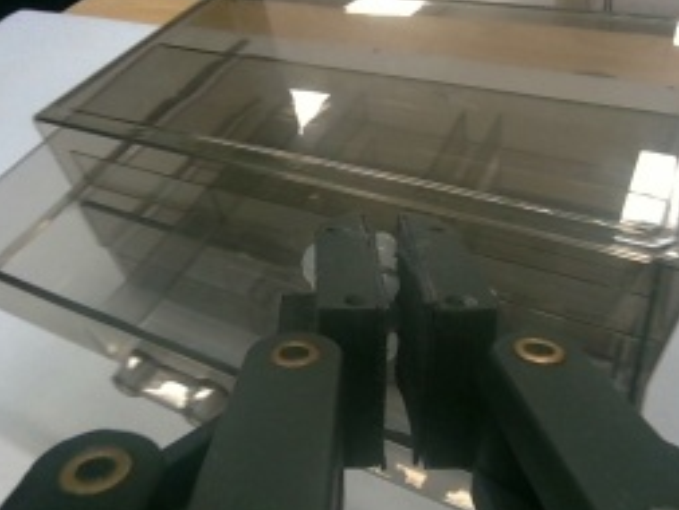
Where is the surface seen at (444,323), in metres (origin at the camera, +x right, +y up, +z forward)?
(0.014, -0.009, 0.078)

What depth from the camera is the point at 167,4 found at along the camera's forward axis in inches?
23.71

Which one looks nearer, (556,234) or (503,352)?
(503,352)

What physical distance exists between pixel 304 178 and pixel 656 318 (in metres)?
0.106

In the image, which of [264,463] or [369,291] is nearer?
[264,463]

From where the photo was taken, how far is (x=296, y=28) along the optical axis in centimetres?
26.6

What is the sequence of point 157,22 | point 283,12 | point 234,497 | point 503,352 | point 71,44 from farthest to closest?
point 157,22 → point 71,44 → point 283,12 → point 503,352 → point 234,497

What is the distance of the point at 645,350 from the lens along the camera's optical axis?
13.7 centimetres

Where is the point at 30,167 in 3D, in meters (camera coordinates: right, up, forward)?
(-0.117, 0.033, 0.222)

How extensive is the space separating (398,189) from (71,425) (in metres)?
0.181

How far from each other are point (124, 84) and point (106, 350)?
12.2 centimetres

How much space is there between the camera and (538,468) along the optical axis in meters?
0.060

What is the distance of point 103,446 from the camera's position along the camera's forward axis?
0.197ft

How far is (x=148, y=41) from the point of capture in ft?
0.860

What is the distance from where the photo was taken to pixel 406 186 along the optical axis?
6.81 inches

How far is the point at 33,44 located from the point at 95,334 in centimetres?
47.4

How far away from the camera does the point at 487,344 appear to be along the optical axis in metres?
0.079

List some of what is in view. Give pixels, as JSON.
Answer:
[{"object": "small clear handle", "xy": [162, 382]}]
